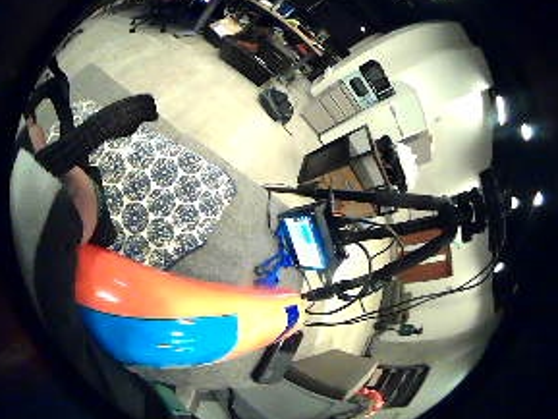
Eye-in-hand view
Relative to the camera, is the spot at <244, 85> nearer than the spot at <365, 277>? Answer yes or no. No.
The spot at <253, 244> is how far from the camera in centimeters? 26.5
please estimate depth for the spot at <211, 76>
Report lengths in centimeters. 87.8
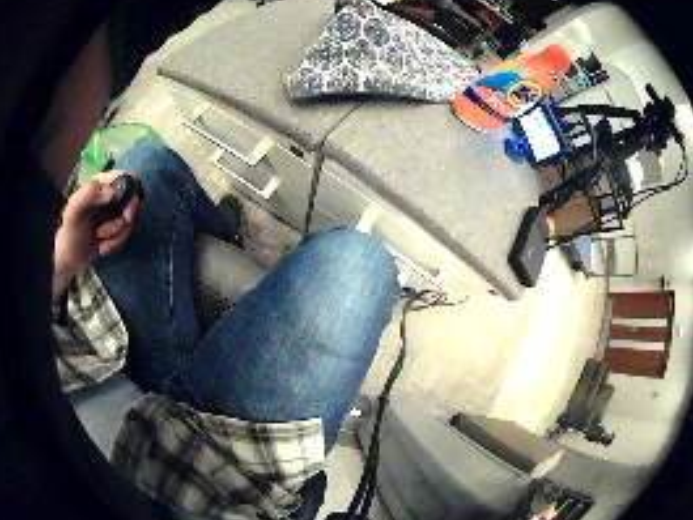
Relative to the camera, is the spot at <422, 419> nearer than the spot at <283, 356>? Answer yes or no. No.
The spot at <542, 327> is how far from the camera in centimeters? 92.6
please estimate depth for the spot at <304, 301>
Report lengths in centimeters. 18.1
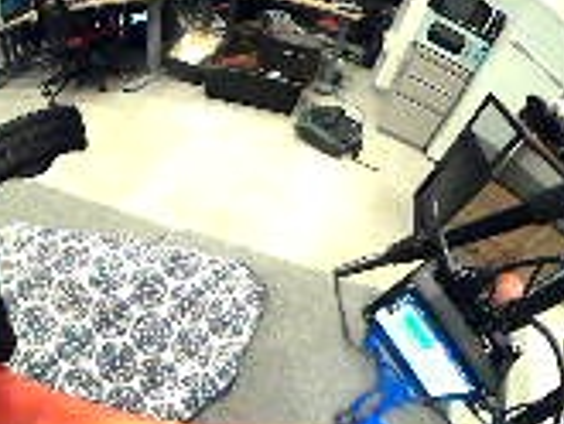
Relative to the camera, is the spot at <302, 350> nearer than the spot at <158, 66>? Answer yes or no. Yes.
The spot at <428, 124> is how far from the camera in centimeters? 159.3
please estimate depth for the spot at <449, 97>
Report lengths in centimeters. 142.7
